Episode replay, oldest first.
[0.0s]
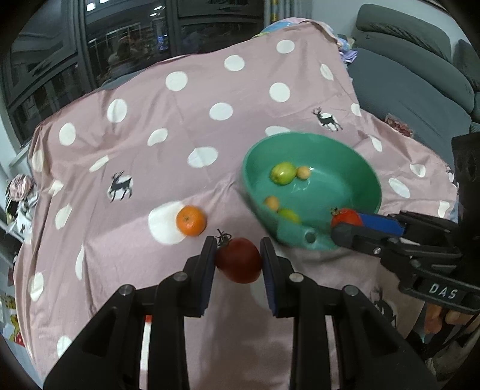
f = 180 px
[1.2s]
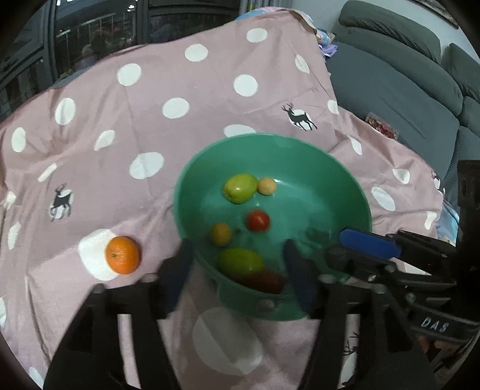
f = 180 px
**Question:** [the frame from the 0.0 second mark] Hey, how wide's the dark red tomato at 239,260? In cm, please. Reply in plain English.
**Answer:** I'd say 2.6 cm.

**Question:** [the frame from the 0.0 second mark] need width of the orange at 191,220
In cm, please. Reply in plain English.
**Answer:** Close to 4.5 cm.

